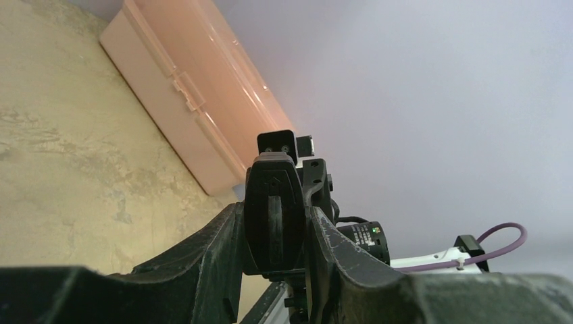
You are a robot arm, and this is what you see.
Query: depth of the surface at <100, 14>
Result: 62.4 cm.
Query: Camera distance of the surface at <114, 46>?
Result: 56.8 cm.
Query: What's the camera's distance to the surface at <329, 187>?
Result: 26.3 cm.
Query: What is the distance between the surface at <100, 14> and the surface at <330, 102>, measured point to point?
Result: 55.5 cm.
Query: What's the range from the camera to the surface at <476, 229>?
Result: 66.0 cm.
